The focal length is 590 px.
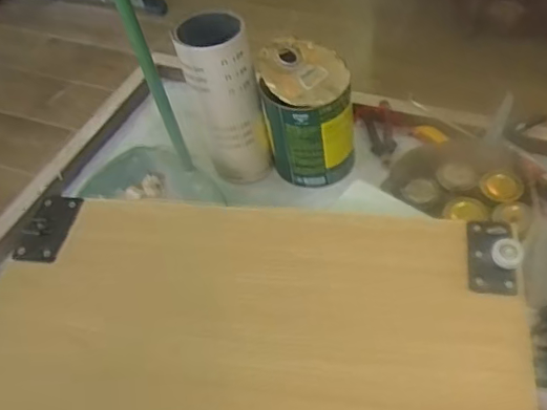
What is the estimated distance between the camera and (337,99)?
986 millimetres

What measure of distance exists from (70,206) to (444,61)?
147.7 centimetres

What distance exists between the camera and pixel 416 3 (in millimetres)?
2103

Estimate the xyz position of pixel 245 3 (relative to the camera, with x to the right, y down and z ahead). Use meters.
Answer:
(-0.102, -0.750, 2.215)

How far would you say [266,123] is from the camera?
1.068 meters

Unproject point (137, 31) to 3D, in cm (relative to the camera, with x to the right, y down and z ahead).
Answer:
(-18.8, -24.2, 84.8)

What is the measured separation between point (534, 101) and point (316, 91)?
37.61 inches

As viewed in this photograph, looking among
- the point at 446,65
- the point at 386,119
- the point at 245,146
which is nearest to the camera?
the point at 245,146

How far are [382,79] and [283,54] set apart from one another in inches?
36.66

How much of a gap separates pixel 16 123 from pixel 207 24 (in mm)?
1167

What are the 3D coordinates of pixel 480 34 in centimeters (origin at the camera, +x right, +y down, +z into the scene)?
(67.2, -55.7, 185.0)

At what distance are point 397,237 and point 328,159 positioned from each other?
0.508m

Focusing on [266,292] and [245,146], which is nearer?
[266,292]

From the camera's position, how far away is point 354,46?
2.011 metres

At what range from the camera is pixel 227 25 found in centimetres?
98.7

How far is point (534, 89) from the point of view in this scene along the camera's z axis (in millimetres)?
1664

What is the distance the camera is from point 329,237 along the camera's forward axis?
0.582 m

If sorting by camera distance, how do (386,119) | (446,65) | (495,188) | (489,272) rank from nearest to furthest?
(489,272), (495,188), (386,119), (446,65)

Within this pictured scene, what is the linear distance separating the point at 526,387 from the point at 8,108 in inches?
75.00

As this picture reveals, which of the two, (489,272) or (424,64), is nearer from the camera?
(489,272)

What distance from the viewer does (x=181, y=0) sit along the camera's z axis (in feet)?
7.700

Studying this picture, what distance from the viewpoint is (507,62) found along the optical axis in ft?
5.695
